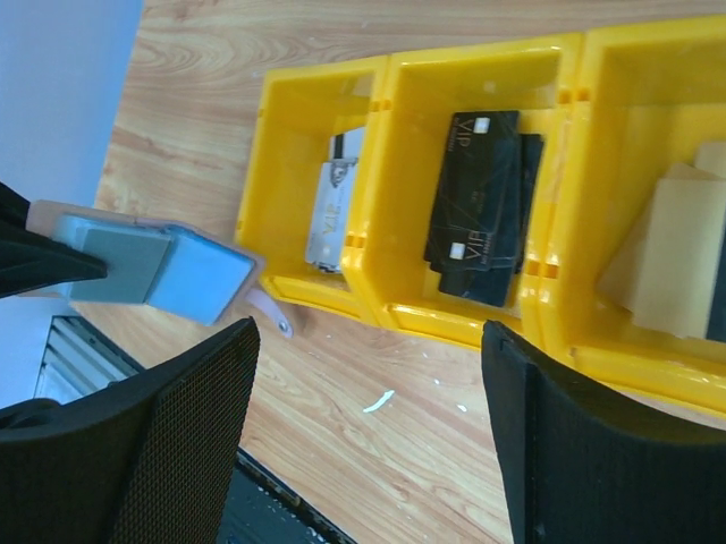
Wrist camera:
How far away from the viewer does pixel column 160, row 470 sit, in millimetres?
87 millimetres

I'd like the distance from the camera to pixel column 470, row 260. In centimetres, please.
33.0 centimetres

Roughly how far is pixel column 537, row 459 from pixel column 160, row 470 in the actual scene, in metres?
0.068 metres

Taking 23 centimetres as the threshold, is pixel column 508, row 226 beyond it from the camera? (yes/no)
Yes

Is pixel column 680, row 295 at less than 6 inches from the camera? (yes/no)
No

